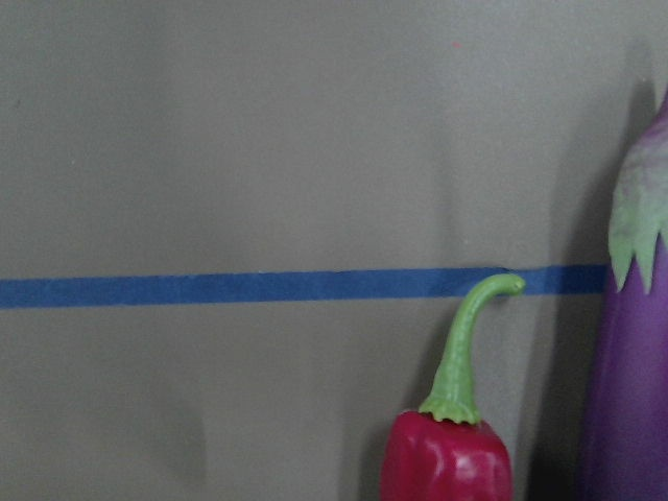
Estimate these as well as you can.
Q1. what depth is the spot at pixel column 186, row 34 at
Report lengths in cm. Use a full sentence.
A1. The spot at pixel column 186, row 34 is at a depth of 16.4 centimetres.

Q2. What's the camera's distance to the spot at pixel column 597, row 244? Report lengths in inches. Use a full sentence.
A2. The distance from the camera to the spot at pixel column 597, row 244 is 6.6 inches.

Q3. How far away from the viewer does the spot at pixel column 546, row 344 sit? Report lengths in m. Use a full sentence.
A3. Measured from the camera, the spot at pixel column 546, row 344 is 0.167 metres away.

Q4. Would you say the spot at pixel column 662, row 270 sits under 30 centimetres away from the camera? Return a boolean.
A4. true

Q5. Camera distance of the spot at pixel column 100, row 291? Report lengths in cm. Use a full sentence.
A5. Looking through the camera, the spot at pixel column 100, row 291 is about 16.5 centimetres away.

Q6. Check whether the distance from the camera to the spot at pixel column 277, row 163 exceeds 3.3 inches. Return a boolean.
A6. true

